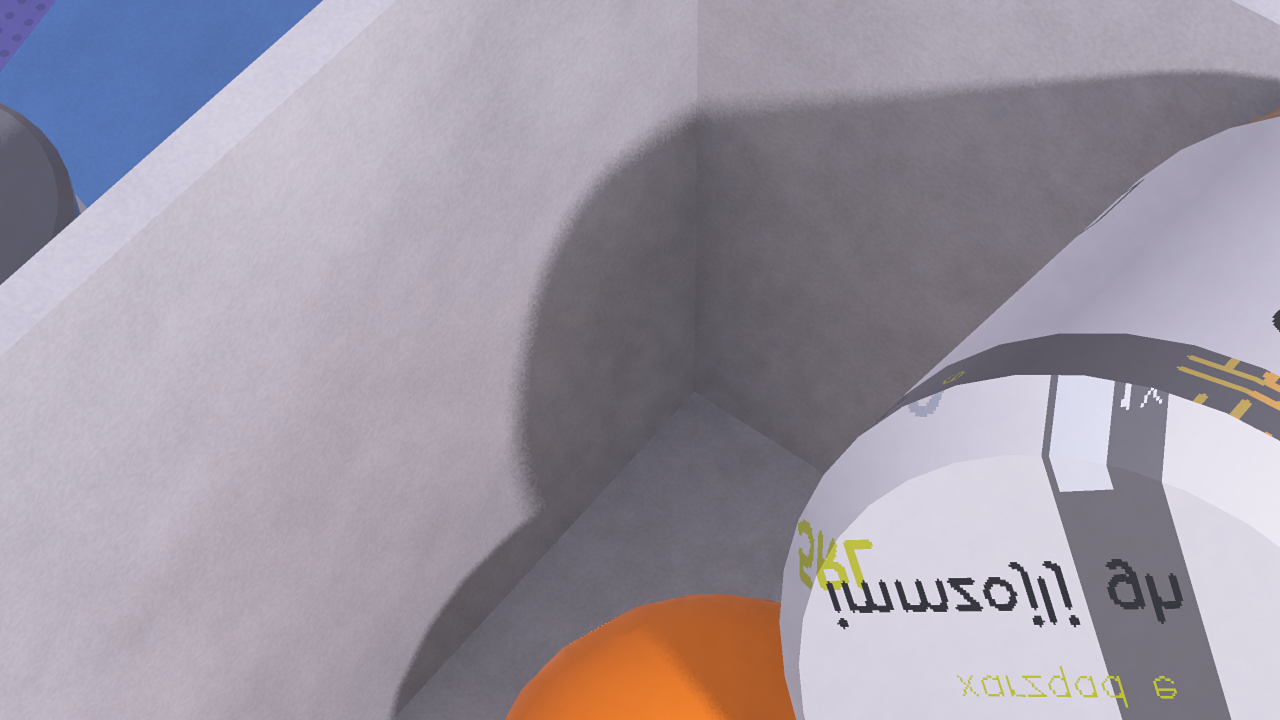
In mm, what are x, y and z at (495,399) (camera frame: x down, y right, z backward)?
(7, -24, -429)

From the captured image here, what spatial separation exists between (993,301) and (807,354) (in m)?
0.057

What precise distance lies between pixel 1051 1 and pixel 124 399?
5.39 inches

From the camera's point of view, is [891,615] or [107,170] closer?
[891,615]

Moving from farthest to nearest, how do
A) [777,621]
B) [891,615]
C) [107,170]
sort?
[107,170] → [777,621] → [891,615]

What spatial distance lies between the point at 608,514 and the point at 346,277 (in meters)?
0.134

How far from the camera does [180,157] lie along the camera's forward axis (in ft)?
1.060

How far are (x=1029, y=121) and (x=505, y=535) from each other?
0.438 ft

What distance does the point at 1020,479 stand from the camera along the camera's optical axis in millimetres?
259

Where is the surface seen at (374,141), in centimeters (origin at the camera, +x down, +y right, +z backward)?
(-3.0, -3.6, -35.2)

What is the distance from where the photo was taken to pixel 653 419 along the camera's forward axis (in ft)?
1.618

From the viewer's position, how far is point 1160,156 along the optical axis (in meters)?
0.366

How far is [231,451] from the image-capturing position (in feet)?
1.194

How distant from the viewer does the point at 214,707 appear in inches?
15.82

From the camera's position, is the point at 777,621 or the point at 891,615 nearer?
the point at 891,615

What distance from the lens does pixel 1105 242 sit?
0.966 feet

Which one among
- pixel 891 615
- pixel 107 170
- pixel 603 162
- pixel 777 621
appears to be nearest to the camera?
pixel 891 615

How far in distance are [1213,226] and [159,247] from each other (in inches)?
5.04

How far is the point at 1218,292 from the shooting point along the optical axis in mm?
270

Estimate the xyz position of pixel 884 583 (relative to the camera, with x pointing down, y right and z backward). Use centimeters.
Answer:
(2.4, 2.6, -27.5)

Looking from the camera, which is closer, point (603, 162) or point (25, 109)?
point (603, 162)

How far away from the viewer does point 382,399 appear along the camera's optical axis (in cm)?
39.4

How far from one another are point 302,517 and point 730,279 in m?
0.106
